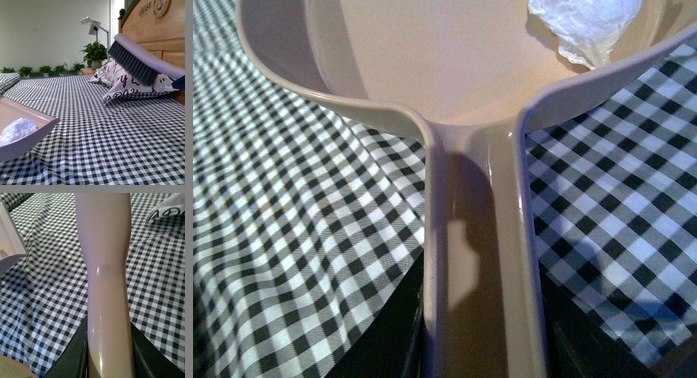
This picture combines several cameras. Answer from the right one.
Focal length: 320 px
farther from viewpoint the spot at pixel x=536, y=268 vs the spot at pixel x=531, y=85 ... The spot at pixel x=531, y=85
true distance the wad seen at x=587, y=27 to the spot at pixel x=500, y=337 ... 150 millimetres
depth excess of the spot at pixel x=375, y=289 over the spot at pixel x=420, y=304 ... 133 millimetres
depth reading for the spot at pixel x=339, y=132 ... 307 millimetres
